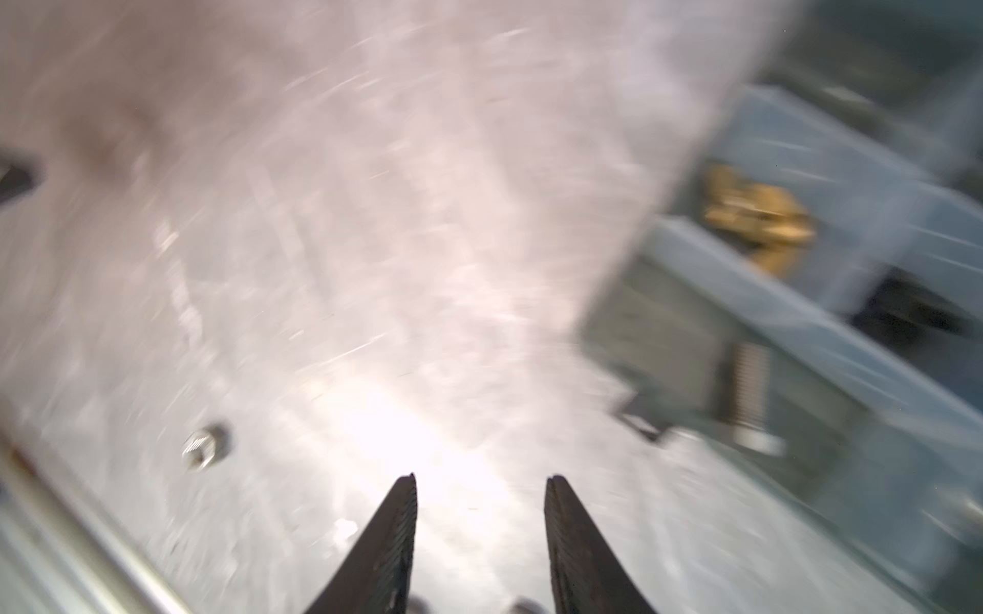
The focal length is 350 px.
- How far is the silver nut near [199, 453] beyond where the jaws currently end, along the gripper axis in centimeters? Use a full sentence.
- For the fingertips to be even with the silver nut near [199, 453], the arm must advance 11 cm.
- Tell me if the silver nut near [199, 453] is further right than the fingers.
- No
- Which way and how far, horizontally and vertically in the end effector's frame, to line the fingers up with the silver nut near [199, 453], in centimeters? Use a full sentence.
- To line the gripper up with the silver nut near [199, 453] in its own frame, it should move 20 cm to the left and 12 cm down.
